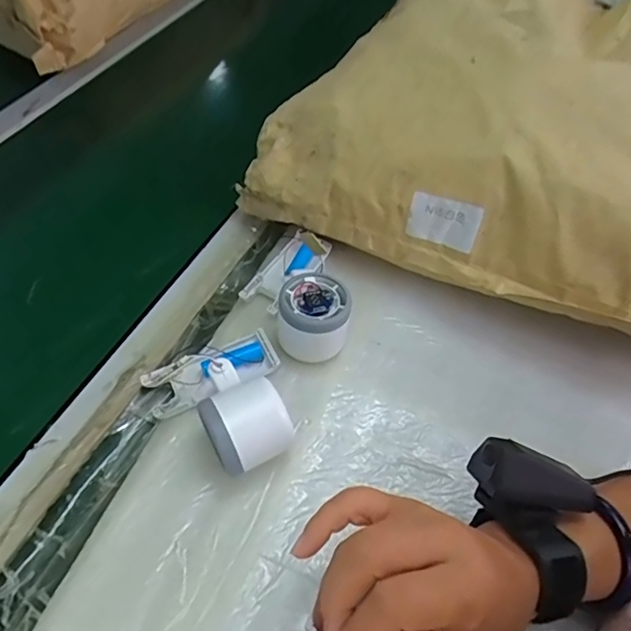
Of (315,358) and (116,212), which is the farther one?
(116,212)

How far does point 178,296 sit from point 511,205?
0.30 metres

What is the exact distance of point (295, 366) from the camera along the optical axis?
1.444 feet

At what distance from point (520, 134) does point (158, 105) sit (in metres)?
0.55

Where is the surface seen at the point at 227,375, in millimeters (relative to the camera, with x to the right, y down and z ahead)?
(-66, 45, 397)

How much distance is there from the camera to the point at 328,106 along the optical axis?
0.48 m

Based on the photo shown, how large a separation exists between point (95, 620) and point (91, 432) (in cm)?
13.3

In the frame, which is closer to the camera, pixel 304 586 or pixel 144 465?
pixel 304 586

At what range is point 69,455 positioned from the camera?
40.1 cm

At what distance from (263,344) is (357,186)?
0.16 m

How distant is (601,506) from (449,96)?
324 mm

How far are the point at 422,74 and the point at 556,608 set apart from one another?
0.40m

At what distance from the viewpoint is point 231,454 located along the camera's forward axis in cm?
35.8

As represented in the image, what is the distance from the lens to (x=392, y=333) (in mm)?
472

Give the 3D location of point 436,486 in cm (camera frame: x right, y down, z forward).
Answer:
(9.0, 12.7, 39.6)

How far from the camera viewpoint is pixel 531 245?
424 millimetres

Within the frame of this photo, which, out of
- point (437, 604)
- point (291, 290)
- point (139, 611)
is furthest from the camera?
point (291, 290)

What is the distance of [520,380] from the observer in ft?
1.50

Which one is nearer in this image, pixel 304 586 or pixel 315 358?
pixel 304 586

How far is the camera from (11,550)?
35.7cm

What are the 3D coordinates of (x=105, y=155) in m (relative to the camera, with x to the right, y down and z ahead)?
(-0.280, -0.213, 0.712)

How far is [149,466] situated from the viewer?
1.284 feet

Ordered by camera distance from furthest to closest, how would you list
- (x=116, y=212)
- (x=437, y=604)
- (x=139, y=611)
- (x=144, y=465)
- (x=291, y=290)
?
(x=116, y=212) > (x=291, y=290) > (x=144, y=465) > (x=139, y=611) > (x=437, y=604)
